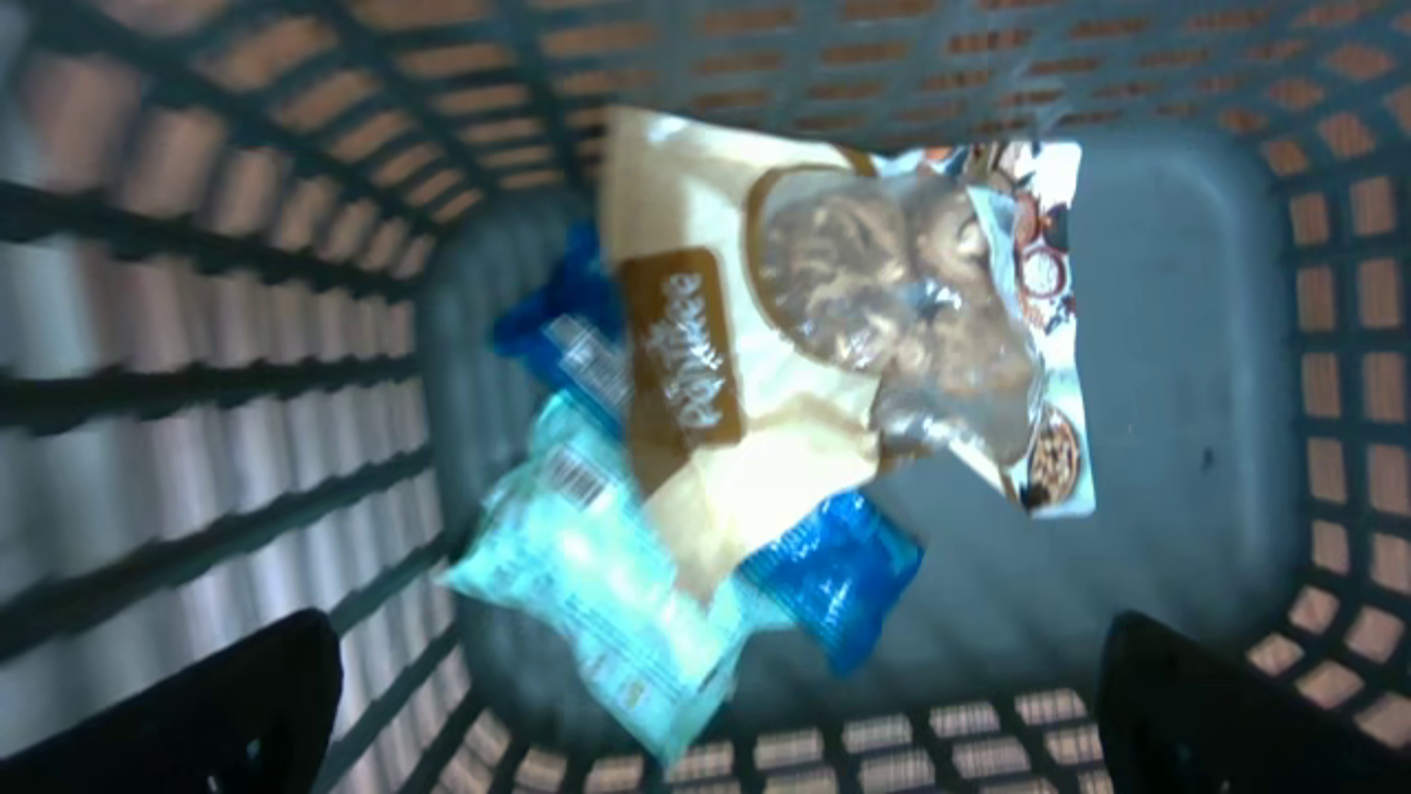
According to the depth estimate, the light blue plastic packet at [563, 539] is 0.271 m from the camera.
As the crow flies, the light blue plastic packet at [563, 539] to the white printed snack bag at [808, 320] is 0.123 m.
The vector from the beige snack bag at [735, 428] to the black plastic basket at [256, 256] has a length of 0.141 m.
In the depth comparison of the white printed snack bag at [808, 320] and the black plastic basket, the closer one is the black plastic basket.
